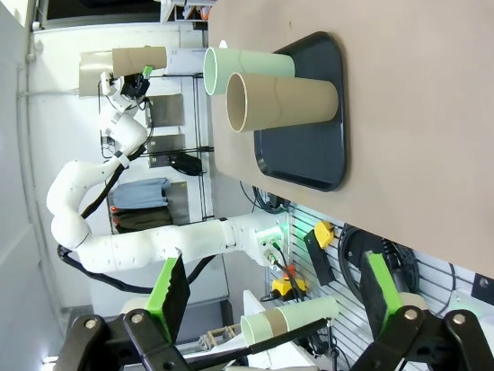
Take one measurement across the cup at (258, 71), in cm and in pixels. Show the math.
Actual size ≈ 17.2 cm
Endpoints: (203, 71), (294, 71)
Size in the image = 294 - 203 = 91 px
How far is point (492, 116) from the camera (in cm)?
26.7
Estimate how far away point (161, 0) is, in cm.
305.3
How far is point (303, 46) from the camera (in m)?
0.547
